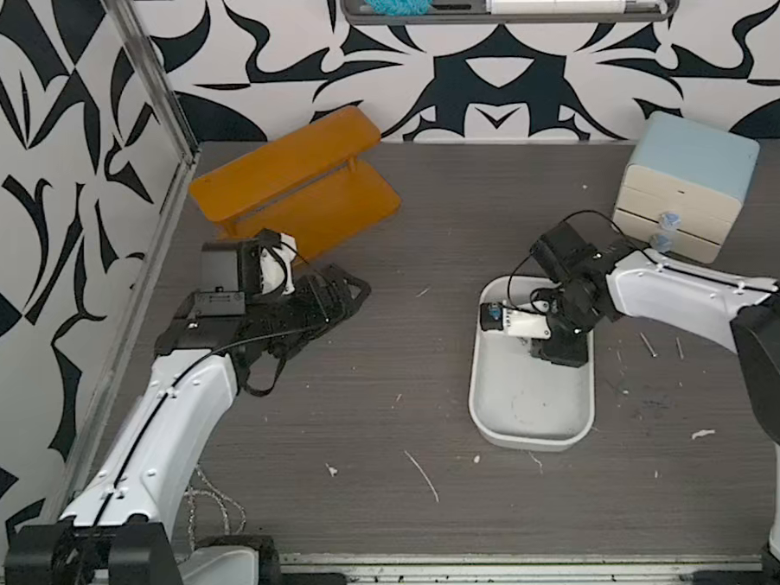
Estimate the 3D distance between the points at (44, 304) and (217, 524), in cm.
37.0
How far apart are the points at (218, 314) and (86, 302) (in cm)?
43.0
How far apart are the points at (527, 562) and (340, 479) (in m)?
0.255
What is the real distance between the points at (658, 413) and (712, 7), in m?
0.628
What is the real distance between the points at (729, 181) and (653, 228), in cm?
13.3
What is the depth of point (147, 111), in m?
1.144
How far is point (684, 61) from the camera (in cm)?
113.2
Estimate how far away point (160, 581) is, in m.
0.417
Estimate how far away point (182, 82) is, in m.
1.144
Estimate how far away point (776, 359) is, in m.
0.518
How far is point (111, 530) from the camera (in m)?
0.419
